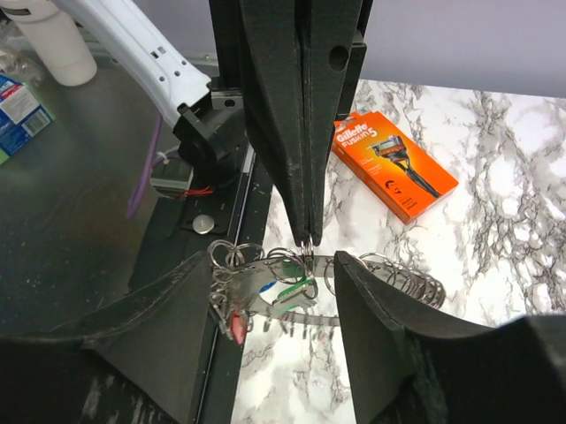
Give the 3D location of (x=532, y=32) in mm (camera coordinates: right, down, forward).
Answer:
(406, -298, 564)

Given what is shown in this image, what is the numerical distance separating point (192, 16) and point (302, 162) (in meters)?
0.612

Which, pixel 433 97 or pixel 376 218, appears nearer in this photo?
pixel 376 218

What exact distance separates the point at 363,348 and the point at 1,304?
51.5 centimetres

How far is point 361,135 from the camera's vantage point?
21.47 inches

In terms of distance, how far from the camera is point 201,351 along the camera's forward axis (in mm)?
409

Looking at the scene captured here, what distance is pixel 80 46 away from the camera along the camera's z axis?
593mm

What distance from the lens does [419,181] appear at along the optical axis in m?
0.501

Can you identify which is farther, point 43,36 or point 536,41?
point 536,41

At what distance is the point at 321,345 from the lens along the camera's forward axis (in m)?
0.411

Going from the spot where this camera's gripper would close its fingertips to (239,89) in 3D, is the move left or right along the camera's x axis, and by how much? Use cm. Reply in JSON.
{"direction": "left", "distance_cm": 1.9}

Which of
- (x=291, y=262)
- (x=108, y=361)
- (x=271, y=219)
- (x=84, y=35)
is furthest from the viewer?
(x=84, y=35)

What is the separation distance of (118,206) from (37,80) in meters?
0.329

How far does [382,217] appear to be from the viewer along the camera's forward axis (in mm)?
497

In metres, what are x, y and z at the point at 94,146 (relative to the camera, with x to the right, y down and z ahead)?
(-0.311, -0.110, 0.560)

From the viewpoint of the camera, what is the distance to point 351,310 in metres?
0.107

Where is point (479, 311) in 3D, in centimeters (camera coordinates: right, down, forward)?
(24.3, 12.2, 43.1)

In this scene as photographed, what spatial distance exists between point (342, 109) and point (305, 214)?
0.076 meters

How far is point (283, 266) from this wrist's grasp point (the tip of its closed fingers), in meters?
0.023

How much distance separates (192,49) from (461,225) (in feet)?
1.921

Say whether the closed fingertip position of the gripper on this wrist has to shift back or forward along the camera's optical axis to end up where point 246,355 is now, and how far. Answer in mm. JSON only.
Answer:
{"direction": "forward", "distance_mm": 255}

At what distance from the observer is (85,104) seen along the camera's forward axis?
1.993ft

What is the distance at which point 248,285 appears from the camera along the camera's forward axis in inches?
7.28

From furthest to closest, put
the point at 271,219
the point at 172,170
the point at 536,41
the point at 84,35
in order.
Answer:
the point at 84,35
the point at 536,41
the point at 172,170
the point at 271,219

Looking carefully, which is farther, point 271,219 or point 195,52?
point 195,52

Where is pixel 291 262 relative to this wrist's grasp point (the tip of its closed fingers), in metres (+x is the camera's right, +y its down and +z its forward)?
(0.009, 0.004, 0.019)

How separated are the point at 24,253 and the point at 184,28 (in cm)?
47.2
